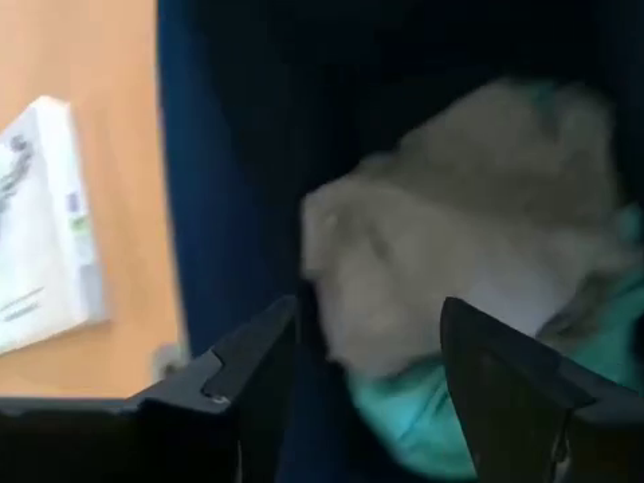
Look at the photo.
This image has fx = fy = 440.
Distance of the surface at (204, 109) from the lens?
A: 240mm B: 507mm
A: 240mm
How far is the surface at (255, 338) located from the surface at (224, 350)?
7mm
What distance separates the surface at (491, 140) from the surface at (154, 297)?
A: 411mm B: 724mm
A: 411mm
From where this photo was taken, how far away is the surface at (224, 350)?
A: 145mm B: 76mm
B: 76mm
How far back from the lens is the surface at (448, 436)?
A: 576mm B: 375mm C: 159mm D: 244mm
D: 244mm
Compare the depth of the surface at (491, 140) and the surface at (224, 157); which is closer to the camera?
A: the surface at (491, 140) B: the surface at (224, 157)
B: the surface at (224, 157)
depth from camera for the surface at (255, 338)
A: 81mm B: 259mm C: 464mm D: 145mm
A: 81mm
